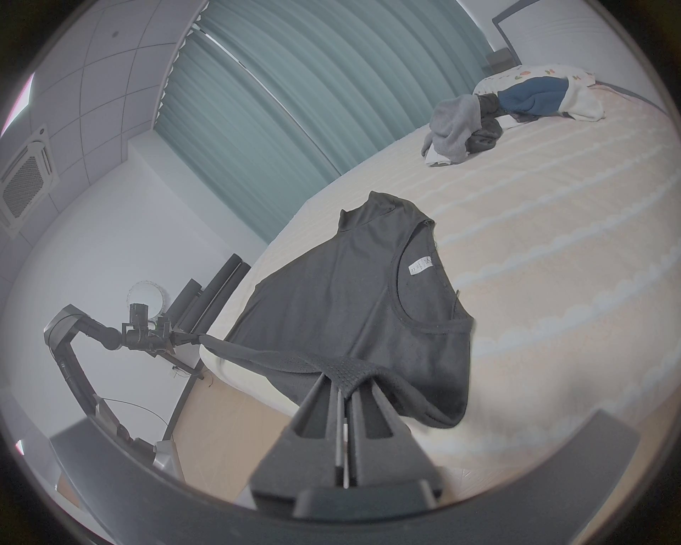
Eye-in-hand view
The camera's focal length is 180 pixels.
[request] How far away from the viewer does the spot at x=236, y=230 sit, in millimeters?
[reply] Approx. 2338 mm.
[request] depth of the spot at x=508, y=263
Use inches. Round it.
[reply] Approx. 6 in.
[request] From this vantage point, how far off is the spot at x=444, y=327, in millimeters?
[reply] Approx. 150 mm.
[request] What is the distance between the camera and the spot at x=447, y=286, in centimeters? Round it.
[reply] Approx. 18 cm.
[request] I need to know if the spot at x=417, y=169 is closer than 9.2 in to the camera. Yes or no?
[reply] No.
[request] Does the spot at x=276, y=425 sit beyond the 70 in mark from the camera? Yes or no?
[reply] No.
